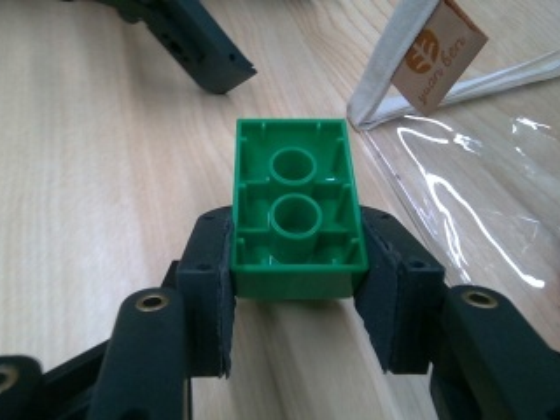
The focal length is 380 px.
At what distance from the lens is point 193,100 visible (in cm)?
15.9

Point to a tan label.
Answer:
(440,53)

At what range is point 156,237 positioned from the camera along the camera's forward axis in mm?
124

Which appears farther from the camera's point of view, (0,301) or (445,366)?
(0,301)

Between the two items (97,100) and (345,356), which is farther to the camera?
(97,100)

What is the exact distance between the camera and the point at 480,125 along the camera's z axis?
158 millimetres

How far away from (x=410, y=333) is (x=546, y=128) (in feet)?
0.442

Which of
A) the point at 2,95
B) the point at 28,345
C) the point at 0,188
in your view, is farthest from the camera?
the point at 2,95

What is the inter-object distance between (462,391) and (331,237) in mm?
37

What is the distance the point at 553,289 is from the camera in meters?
0.121

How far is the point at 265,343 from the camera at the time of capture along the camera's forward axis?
10.8 centimetres

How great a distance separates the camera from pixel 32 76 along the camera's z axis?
0.534 ft

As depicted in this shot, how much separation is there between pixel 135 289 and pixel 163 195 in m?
0.035

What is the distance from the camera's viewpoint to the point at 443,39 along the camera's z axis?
10.9 centimetres

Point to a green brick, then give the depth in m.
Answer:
(294, 205), 0.087 m

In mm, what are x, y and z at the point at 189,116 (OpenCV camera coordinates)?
(-37, -38, 154)

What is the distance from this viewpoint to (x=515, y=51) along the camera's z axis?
0.187m

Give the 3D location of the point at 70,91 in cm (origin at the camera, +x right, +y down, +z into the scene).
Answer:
(-9.0, -5.1, 15.9)

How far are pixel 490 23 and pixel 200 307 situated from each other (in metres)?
0.212
